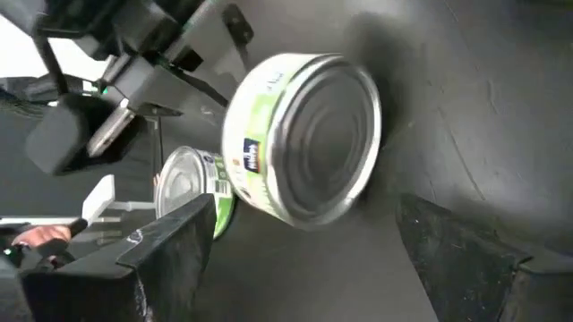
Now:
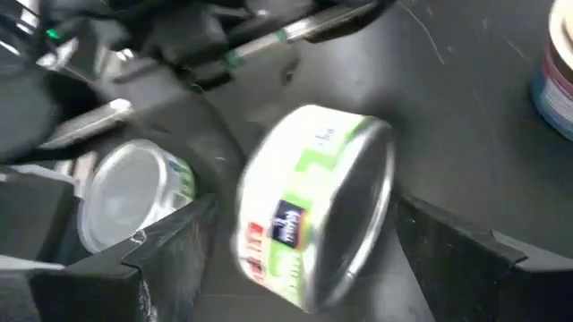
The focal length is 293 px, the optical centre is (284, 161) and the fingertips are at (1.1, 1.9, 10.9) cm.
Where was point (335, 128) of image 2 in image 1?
[283, 72]
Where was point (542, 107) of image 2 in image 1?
out of view
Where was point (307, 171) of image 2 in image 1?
[260, 111]
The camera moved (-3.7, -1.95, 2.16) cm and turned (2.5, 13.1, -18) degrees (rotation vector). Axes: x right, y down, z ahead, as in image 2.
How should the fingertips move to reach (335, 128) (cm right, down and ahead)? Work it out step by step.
Match in image 1: (283, 72)
Lens distortion: small
Without the rotation = (283, 72) rotated by (-2.5, -13.1, 18) degrees = (242, 78)
Disparity in x = 242 - 335 = -93 px
Pixels from centre = 242 - 284 = -42 px
Depth = (focal length * move right - pixels from centre * move ahead) / disparity = (293 * (-3.7) - (-42) * 2.16) / (-93) = (-1084.1 - (-90.72)) / (-93) = -993.38 / (-93) = 10.7 cm
Right of the camera = (x - centre x) * depth / focal length = (335 - 284) * 10.7 / 293 = 1.9 cm
Down from the camera = (y - centre y) * depth / focal length = (128 - 161) * 10.7 / 293 = -1.2 cm
From the fingertips = (right, down, depth) - fingertips = (1.9, -1.2, 10.7) - (1.1, 1.9, 10.9) = (0.8, -3.1, -0.2) cm
Is that point where the fingertips would close? no
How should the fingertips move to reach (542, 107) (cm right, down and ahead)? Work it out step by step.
Match in image 1: out of view, so can't triangulate
Depth by eye: about 14.2 cm
Right of the camera: about 12.7 cm
Down from the camera: about -2.6 cm
From the fingertips = (right, down, depth) - fingertips = (12.7, -2.6, 14.2) - (1.1, 1.9, 10.9) = (11.6, -4.5, 3.3) cm
Is that point where the fingertips would close? no
